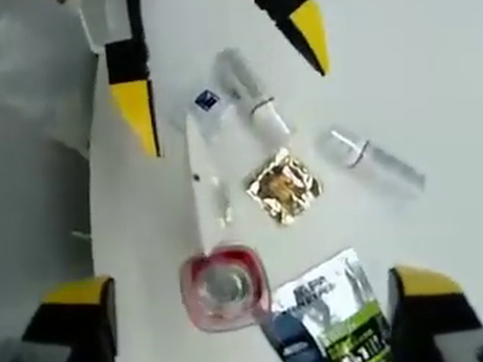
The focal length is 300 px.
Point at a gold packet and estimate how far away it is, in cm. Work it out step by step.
Position in the image: (285, 186)
Endpoints: (263, 164), (304, 210)
Span in pixels = √((304 - 263)² + (210 - 164)²) = 62 px
Real span ≈ 6.2 cm
Distance from the camera = focal length · real span / span in pixels = 300 · 6.2 / 62 = 30.0 cm
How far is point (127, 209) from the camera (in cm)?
28.5
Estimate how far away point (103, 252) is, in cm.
26.8
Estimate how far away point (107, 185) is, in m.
0.292
